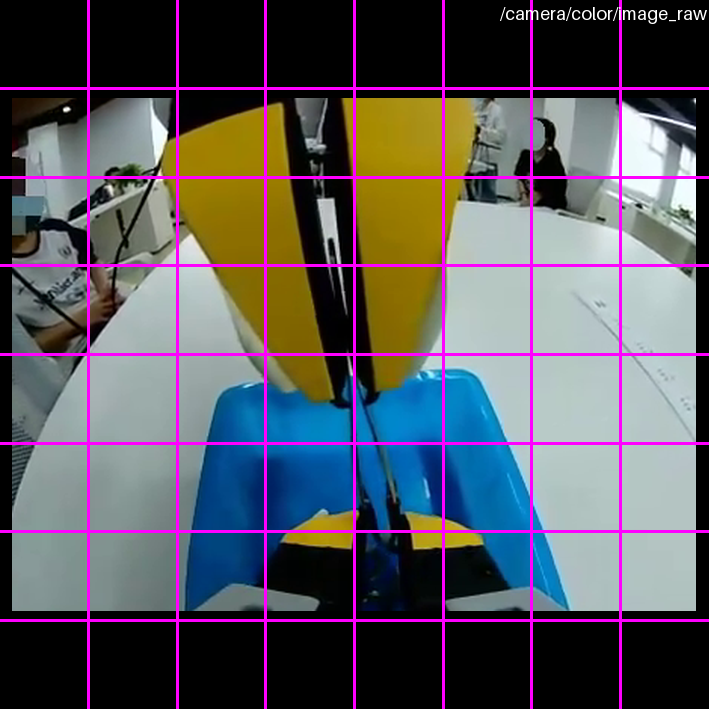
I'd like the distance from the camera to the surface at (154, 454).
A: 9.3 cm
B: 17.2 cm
B
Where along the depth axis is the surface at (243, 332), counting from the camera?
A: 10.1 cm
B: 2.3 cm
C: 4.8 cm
C
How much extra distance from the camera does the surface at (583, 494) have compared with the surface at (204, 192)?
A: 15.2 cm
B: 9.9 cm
B
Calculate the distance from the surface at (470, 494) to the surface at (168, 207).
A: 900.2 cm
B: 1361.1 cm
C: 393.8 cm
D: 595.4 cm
C
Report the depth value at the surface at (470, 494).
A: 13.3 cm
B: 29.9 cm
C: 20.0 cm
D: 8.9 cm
A
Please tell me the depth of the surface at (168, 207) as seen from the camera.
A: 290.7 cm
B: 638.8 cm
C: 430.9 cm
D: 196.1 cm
A
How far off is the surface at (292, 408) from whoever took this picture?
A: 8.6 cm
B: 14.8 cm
B
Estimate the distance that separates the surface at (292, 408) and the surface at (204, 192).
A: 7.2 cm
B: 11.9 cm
B
